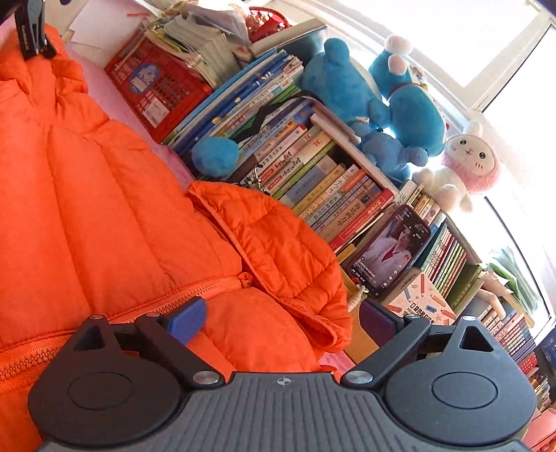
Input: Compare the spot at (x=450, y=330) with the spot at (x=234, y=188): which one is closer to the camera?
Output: spot at (x=450, y=330)
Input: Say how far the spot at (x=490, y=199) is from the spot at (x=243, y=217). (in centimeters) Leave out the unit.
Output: 62
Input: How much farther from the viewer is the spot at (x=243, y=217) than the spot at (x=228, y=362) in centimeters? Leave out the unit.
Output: 18
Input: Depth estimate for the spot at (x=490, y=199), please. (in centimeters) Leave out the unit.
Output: 51
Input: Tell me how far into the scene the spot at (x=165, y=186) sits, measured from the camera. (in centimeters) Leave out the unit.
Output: 22
